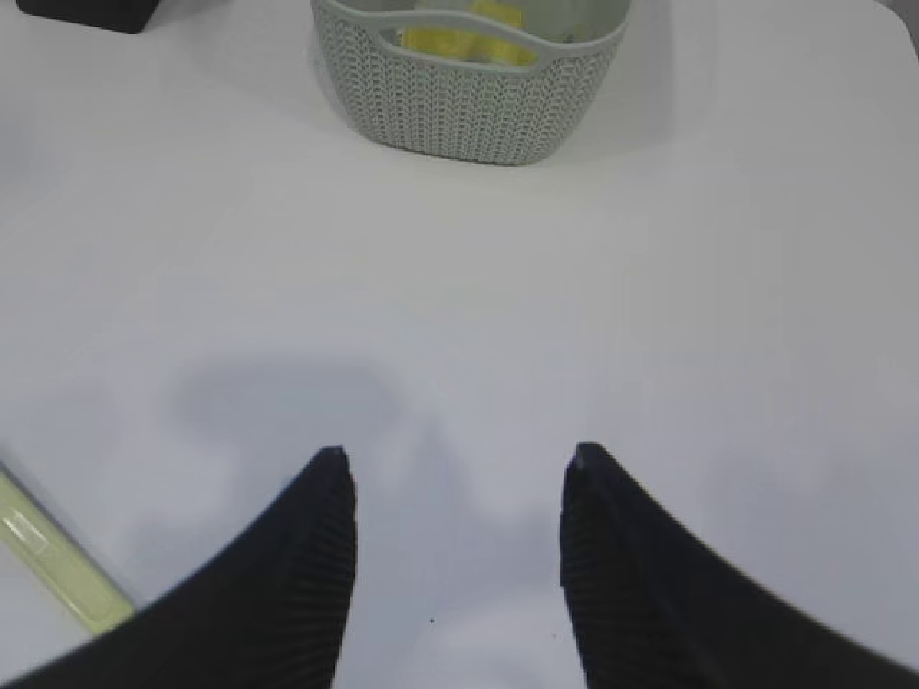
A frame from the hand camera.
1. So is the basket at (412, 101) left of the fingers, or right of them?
Left
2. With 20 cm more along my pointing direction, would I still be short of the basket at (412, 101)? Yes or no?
Yes
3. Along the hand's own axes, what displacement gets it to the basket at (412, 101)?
1.6 cm to the left, 2.7 cm up and 25.9 cm forward
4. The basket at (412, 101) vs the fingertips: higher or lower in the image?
Higher
